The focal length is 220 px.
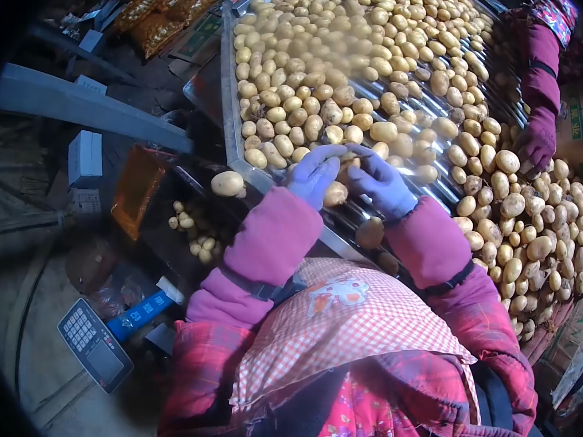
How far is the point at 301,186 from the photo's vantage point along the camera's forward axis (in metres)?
0.265

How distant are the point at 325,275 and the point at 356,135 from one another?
254 mm

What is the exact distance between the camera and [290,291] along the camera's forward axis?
318 mm

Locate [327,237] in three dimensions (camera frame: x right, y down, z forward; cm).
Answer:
(6.1, 3.2, 37.8)

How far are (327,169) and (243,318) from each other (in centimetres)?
21.6

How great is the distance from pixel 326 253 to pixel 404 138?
0.264 m

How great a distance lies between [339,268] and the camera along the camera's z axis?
35.7cm

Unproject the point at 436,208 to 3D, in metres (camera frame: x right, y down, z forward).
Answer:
(0.190, -0.014, 0.250)

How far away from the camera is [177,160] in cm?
117.8

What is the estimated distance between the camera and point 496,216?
335 millimetres

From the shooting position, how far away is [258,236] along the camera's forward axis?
253 millimetres

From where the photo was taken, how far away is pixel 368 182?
0.286 m

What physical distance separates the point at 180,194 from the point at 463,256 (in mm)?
794

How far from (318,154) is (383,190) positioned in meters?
0.100

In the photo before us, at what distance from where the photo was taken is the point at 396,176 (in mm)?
280

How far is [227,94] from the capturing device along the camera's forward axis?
401mm

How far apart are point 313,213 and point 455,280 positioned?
0.749 feet

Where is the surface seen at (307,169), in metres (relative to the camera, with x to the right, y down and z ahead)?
(0.021, -0.063, 0.284)
